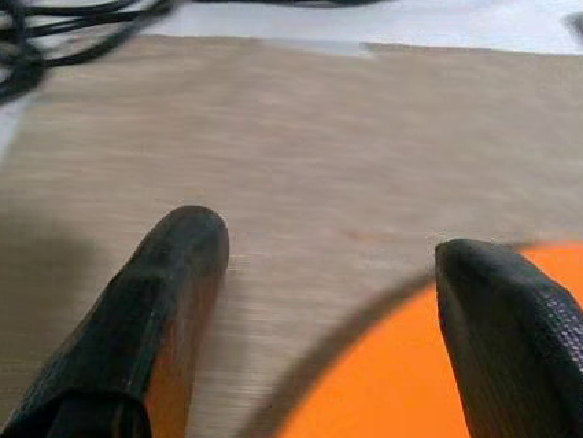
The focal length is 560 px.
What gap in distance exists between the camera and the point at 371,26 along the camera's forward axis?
385mm

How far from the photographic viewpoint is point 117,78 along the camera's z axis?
324mm

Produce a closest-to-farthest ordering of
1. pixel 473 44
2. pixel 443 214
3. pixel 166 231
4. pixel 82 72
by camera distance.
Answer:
pixel 166 231
pixel 443 214
pixel 82 72
pixel 473 44

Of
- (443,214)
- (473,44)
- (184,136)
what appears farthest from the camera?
(473,44)

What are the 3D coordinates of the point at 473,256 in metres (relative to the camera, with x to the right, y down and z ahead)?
(0.030, 0.006, 0.091)

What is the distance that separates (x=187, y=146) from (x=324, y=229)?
0.090 m

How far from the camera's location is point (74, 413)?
0.058 metres

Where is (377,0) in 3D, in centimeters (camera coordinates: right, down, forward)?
(6.4, -16.4, 41.3)

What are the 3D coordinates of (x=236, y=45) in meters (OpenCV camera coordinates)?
(-0.037, -0.112, 0.355)

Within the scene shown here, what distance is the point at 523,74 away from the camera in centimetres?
34.6

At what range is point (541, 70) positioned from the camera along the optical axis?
351 mm

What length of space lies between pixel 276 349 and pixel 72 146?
160 mm

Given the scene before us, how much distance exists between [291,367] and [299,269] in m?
0.046

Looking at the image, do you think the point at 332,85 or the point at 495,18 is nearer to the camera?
the point at 332,85

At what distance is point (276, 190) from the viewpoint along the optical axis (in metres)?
0.261

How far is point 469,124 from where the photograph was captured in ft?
1.002

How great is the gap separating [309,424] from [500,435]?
95 millimetres

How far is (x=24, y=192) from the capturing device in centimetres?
25.7

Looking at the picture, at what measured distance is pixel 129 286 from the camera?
0.238 ft

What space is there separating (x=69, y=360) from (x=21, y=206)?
0.699 feet

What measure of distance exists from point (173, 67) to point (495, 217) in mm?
206

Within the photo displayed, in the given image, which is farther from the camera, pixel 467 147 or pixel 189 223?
pixel 467 147

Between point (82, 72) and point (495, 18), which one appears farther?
point (495, 18)
